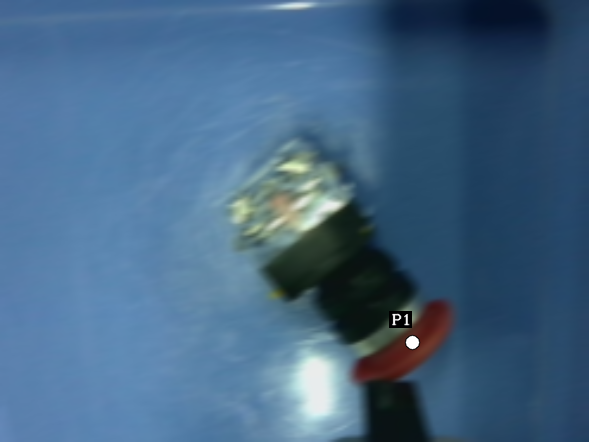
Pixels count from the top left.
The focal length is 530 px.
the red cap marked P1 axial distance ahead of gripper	0.8 cm.
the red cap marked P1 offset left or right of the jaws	0.8 cm right.
